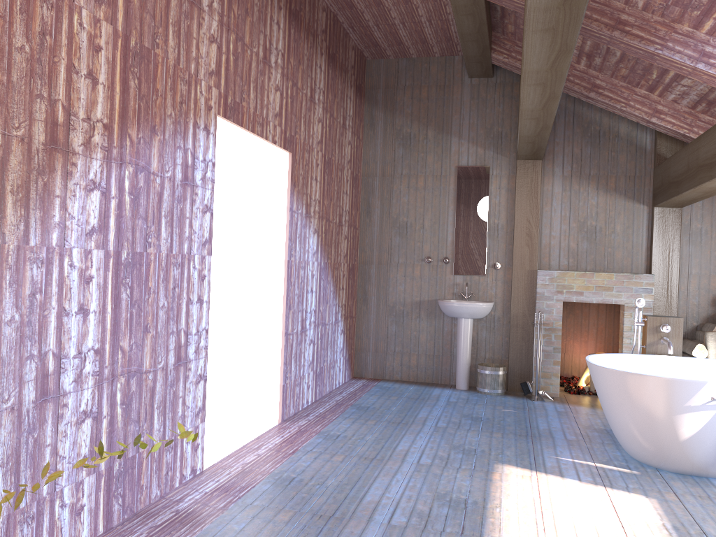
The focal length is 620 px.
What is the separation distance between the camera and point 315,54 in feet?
17.7

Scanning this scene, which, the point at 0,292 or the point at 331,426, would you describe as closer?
the point at 0,292

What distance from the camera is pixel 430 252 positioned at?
6904mm

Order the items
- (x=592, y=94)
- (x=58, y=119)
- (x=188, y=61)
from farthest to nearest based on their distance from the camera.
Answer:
(x=592, y=94)
(x=188, y=61)
(x=58, y=119)

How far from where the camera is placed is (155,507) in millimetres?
3147

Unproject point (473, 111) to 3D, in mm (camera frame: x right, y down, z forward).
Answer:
(1269, -1722, 6801)

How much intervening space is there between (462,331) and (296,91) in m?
3.07

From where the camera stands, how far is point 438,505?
331 cm

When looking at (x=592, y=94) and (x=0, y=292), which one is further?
(x=592, y=94)

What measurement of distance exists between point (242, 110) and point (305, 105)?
4.01ft

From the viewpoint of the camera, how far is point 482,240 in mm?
6743

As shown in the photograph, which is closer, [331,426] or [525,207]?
[331,426]

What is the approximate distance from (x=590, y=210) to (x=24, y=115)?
5.59 m

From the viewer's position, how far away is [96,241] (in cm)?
272

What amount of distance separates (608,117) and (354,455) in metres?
4.51

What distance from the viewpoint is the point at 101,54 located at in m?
2.70

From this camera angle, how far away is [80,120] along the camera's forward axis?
8.50 ft

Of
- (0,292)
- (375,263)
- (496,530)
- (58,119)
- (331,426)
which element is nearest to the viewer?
(0,292)

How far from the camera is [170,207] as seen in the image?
3284 mm

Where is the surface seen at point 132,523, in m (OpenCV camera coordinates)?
(-1.07, 1.21, 2.95)

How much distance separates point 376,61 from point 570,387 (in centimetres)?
424

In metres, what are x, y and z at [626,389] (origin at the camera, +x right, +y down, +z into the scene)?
(1.74, 0.79, 4.02)

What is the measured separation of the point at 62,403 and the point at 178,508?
0.94 m
